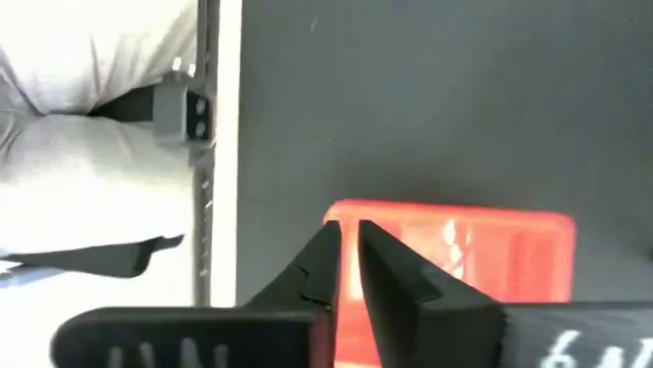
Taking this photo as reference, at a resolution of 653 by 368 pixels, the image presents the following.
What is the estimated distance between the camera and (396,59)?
28.2 cm

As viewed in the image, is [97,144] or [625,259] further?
[97,144]

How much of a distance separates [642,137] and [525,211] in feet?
0.341

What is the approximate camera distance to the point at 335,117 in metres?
0.290

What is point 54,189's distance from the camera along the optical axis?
51.4cm

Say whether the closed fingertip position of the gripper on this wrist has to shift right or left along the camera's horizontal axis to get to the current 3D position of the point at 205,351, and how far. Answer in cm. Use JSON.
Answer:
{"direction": "left", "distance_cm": 2.3}

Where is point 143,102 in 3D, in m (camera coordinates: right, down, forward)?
(-0.317, -0.142, 0.579)

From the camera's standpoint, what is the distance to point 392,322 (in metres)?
0.071

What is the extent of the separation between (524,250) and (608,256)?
0.279 ft

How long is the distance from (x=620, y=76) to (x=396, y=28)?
0.181 m

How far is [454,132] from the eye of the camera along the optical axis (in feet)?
0.910

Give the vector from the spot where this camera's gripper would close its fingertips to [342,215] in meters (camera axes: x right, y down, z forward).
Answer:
(0.003, 0.004, 0.128)

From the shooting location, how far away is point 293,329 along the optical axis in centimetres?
3.3

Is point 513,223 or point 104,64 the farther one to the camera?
point 104,64

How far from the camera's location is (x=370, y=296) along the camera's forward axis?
8.7 centimetres

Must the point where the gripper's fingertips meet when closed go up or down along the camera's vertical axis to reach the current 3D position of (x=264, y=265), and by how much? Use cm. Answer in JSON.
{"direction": "down", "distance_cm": 5.5}

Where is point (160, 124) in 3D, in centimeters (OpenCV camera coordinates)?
(-12.7, -4.6, 25.8)

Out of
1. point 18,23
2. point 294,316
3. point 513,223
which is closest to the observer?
point 294,316

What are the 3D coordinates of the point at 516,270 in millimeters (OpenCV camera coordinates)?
(147, 66, 250)

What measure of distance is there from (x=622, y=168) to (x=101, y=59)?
65.8 centimetres

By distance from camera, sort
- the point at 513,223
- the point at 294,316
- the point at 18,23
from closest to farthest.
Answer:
the point at 294,316
the point at 513,223
the point at 18,23

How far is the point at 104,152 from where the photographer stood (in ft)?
1.708

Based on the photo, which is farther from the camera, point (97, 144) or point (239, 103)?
point (97, 144)

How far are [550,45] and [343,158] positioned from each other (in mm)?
191

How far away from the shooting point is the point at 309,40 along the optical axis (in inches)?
11.48

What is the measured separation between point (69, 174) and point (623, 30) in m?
0.688

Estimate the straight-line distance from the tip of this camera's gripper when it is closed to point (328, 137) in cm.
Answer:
19.1
